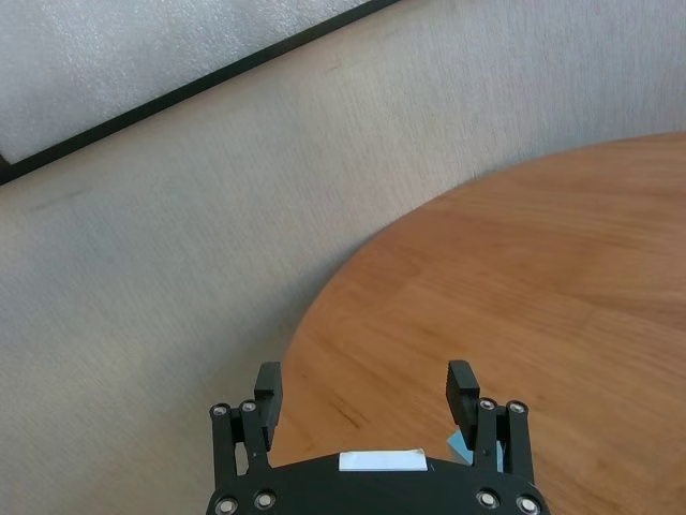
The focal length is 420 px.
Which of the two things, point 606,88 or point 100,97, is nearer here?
point 100,97

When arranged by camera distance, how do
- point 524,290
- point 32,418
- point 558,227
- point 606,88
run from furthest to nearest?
point 606,88 → point 32,418 → point 558,227 → point 524,290

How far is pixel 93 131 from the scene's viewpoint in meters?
0.380

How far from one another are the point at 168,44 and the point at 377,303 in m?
0.315

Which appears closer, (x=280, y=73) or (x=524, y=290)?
(x=524, y=290)

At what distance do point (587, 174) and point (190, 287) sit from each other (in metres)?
0.478

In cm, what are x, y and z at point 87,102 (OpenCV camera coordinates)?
(-22.7, -14.4, 37.6)

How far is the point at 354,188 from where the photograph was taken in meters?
0.524

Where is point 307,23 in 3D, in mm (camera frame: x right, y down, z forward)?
(-31, -238, 416)

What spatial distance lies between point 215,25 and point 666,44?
25.27 inches

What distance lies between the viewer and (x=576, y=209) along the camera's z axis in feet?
1.410

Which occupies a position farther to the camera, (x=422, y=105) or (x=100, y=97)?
(x=422, y=105)

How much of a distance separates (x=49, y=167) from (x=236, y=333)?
10.73 inches

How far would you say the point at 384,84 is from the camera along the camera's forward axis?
1.602ft

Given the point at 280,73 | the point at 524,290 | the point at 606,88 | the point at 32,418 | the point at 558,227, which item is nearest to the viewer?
the point at 524,290

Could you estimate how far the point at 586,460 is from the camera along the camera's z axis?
237 millimetres

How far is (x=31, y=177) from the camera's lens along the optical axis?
15.79 inches

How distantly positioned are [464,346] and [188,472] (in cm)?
47.0

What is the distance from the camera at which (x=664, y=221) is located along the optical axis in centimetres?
36.8

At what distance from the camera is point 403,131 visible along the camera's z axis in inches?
20.45

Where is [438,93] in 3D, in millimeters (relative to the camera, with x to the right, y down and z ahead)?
(124, -207, 517)

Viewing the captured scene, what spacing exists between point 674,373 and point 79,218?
1.697 ft

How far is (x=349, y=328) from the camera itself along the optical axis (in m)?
0.413
